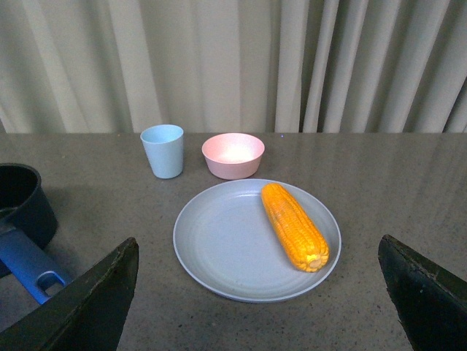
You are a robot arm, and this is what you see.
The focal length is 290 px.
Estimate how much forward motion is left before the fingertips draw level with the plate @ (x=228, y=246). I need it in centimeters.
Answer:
22.3 cm
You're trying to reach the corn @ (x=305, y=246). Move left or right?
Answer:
right
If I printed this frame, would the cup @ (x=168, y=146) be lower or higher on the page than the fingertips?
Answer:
higher
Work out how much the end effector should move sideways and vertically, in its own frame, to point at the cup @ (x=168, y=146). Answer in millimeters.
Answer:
left: 123 mm, down: 133 mm
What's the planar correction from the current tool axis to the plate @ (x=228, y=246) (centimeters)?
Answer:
left: 1.7 cm, down: 21.1 cm
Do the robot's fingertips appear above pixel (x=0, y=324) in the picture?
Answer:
yes
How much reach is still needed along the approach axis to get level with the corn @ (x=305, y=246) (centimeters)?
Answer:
18.2 cm
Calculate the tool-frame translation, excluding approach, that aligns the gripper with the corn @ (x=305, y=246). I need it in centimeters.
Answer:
right: 7.6 cm, down: 17.2 cm
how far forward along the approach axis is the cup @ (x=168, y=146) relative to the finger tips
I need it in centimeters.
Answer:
38.6 cm
